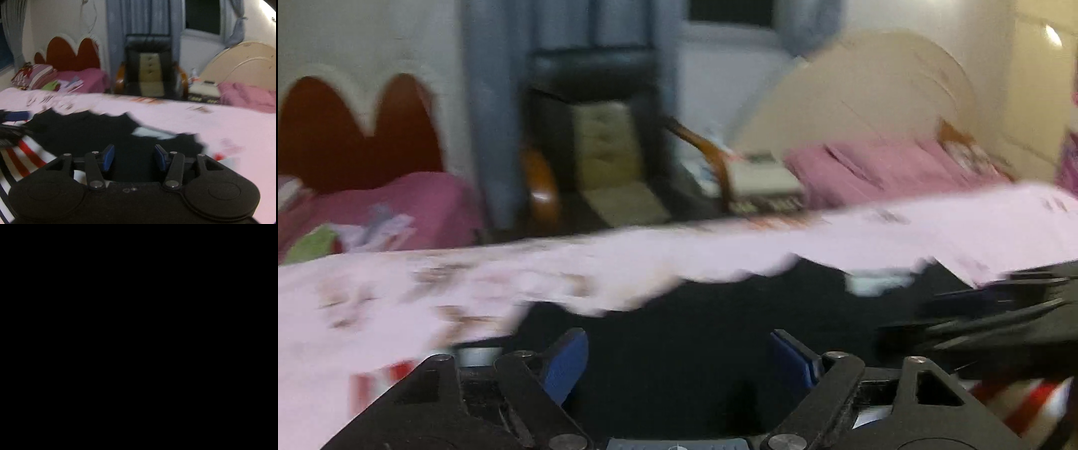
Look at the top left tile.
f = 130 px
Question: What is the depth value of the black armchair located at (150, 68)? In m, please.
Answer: Approximately 1.12 m

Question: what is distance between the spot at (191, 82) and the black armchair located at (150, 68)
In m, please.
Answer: Approximately 0.49 m

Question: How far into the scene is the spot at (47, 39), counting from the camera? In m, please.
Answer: Approximately 1.29 m

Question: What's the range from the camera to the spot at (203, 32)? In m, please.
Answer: Approximately 1.06 m

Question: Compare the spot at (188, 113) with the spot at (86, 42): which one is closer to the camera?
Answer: The spot at (188, 113)

